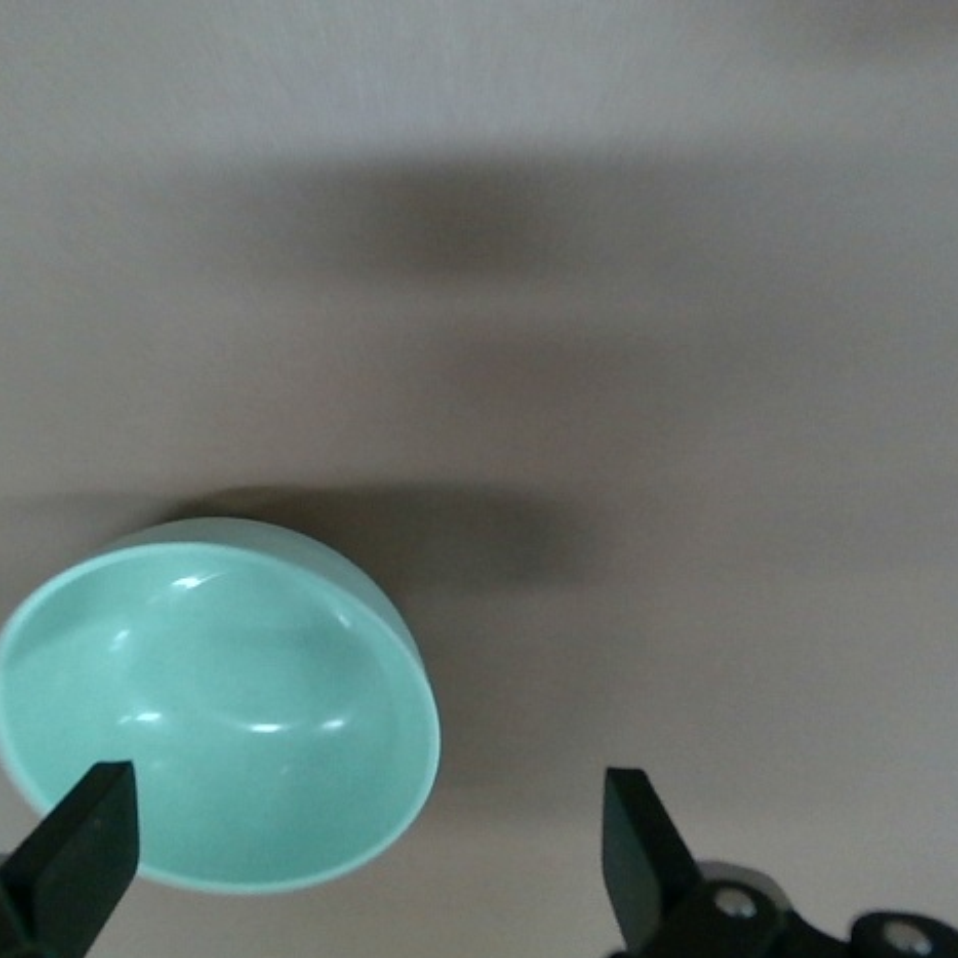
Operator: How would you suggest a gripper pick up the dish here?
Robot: Pinch its rim gently.
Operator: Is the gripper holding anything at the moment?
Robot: No, its jaws are open and nothing is gripped between them.
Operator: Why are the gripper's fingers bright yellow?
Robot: They aren't; they're black.
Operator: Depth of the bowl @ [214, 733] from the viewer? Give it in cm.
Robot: 28.5
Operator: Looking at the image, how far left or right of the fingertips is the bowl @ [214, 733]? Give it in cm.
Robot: left: 6.6
